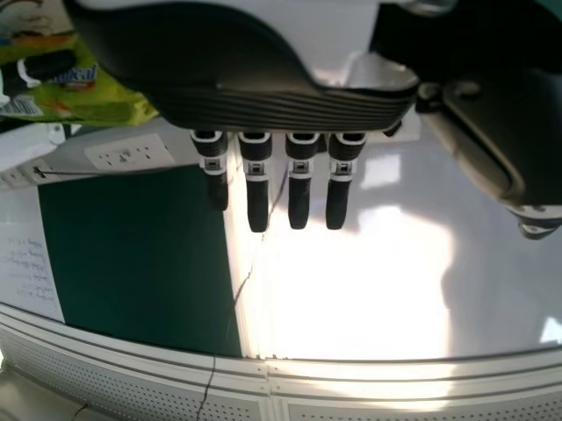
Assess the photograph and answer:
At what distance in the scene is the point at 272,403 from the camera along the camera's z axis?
0.67m

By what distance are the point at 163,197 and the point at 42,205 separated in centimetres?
42.1

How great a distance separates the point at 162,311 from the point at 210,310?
12.6cm

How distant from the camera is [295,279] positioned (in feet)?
2.04

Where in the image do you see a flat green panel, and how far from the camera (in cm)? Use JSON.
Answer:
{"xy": [133, 264], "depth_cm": 72.1}

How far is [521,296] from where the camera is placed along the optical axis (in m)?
0.53

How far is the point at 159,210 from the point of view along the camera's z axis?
0.68m

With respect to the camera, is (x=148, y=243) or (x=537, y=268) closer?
(x=537, y=268)

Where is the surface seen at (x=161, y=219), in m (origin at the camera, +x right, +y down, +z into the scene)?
(-0.263, 0.040, 0.683)

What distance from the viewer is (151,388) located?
2.479ft

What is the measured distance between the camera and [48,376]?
89.2 centimetres

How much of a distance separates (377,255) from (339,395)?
313 mm

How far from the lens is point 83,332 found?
2.613 ft

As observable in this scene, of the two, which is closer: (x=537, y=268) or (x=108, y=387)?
(x=537, y=268)

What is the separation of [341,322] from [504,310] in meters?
0.32

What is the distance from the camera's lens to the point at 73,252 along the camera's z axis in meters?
0.77

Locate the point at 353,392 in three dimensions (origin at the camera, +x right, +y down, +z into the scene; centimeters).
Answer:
(13.4, 39.3, 62.2)
